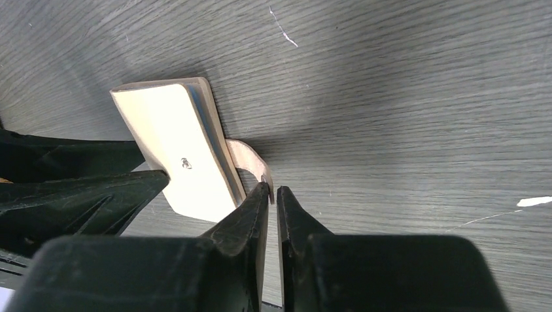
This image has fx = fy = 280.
**Assess if the point at (535, 96) is at a larger distance from the camera than the point at (307, 151).**
no

**how far the point at (307, 151) from the point at (173, 32)
I need it in centimetres. Tell me briefly.**
Somewhere around 9.9 cm.

**Find which of the point at (82, 119) and the point at (40, 217) lies farther from the camera. Tell me briefly.**
The point at (82, 119), I'd say.

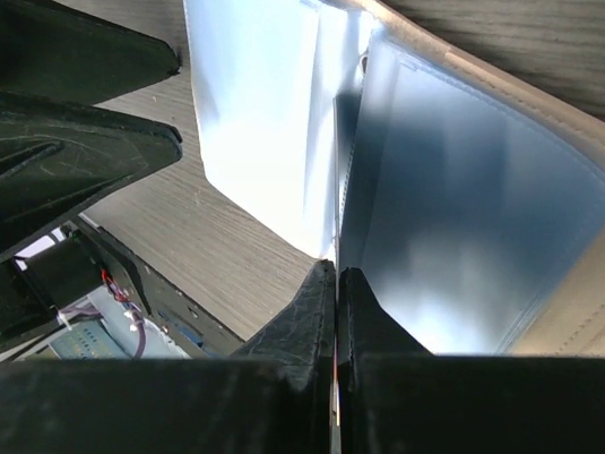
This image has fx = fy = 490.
**Assess if the point at (535, 299) is at a larger distance from the camera than the point at (46, 125).**
no

**how far the point at (102, 131) from the point at (46, 125)
I need it in centimetres. Tell me briefly.**
Somewhere around 1.5 cm.

**Find which of the point at (473, 113) and the point at (202, 180) lies farther from the camera. Tell me briefly.**
The point at (202, 180), I'd say.

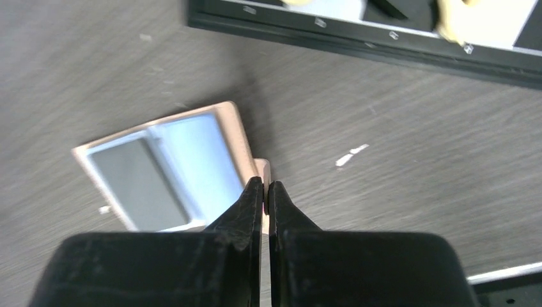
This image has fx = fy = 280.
**Assess if the point at (517, 290) is at a larger distance from the camera than the point at (461, 13).**
yes

**how far the point at (224, 169) from the point at (183, 157)
I need it in centimetres. Tell me briefly.**
Somewhere around 3.4 cm.

